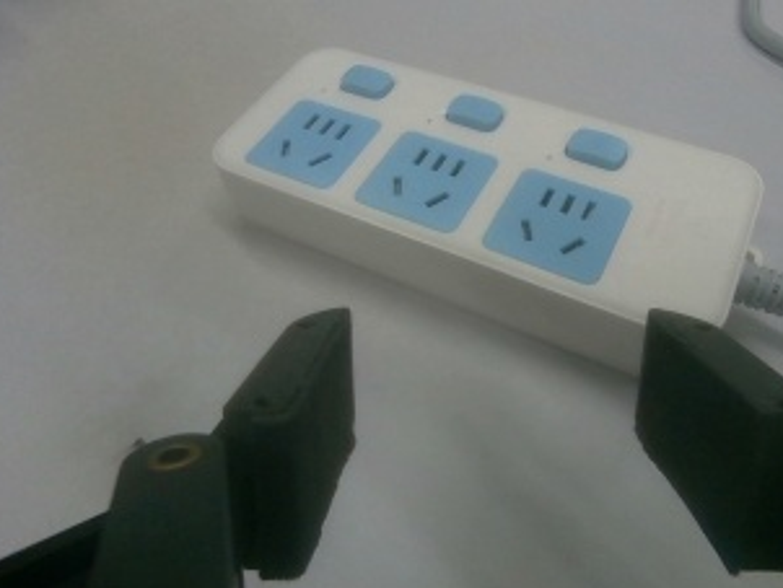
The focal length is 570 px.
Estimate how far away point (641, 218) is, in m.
0.161
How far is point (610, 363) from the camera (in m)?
0.167
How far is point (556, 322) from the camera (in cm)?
16.2
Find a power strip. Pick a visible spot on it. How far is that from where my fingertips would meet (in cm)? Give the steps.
Where the fingertips would meet: at (492, 343), depth ≈ 11.2 cm
Power strip: at (563, 221), depth ≈ 16.1 cm
Ahead = object depth - fingertip depth = 16.1 - 11.2 = 4.9 cm
Right of the fingertips ≈ 2.4 cm
Down from the fingertips ≈ -3.2 cm
Straight-line distance = √(ahead² + right² + down²) = √(4.9² + 2.4² + (-3.2)²) = 6.3 cm
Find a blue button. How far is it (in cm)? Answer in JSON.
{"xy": [473, 112], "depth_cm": 18.5}
